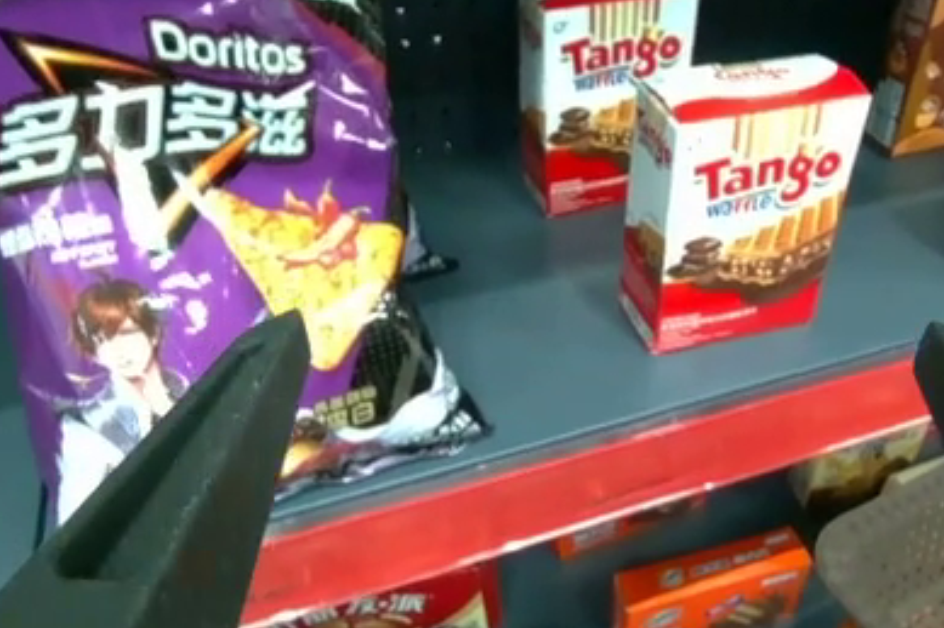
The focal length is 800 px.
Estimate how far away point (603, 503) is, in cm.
39.6
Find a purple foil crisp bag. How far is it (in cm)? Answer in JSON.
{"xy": [163, 110], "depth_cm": 30.7}
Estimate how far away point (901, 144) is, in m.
0.587
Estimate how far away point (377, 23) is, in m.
0.363
